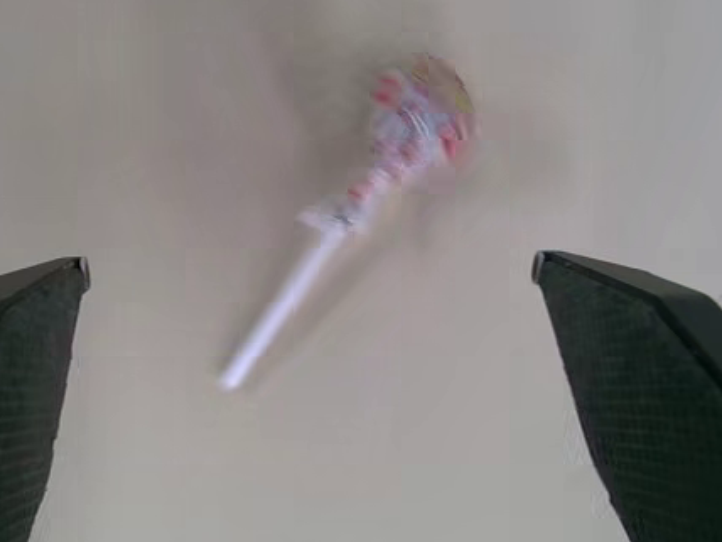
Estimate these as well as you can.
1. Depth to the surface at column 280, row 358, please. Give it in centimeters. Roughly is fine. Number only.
16
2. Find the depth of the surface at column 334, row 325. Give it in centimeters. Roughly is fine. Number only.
16
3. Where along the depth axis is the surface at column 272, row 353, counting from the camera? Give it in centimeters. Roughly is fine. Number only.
16
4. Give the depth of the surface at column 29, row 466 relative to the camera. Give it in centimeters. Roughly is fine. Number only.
8
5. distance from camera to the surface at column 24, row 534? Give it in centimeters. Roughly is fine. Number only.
7
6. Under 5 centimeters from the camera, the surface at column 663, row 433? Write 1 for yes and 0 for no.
0
